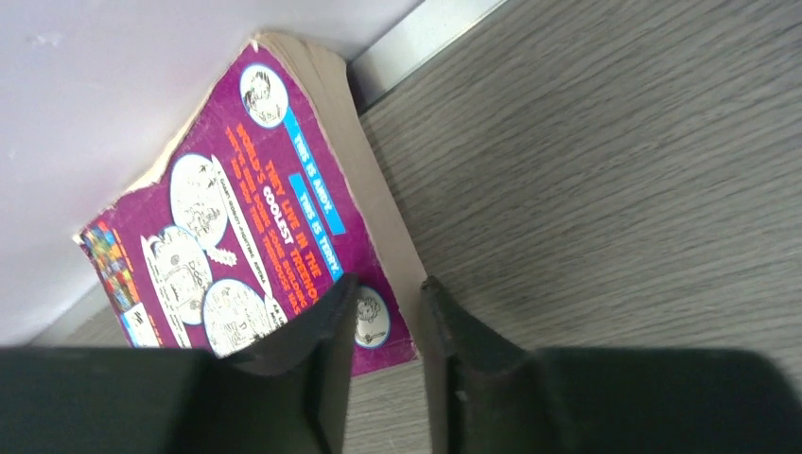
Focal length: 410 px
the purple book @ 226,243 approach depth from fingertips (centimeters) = 2.4
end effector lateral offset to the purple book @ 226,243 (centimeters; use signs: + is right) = -6.8
